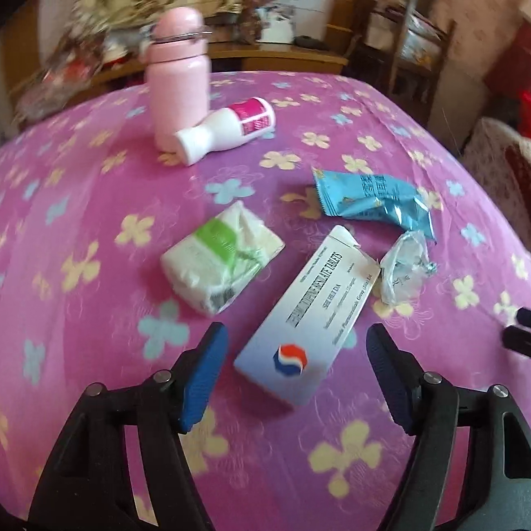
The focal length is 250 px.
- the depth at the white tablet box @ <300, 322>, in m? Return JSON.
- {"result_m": 0.140}
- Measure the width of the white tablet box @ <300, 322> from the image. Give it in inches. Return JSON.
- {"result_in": 1.8}
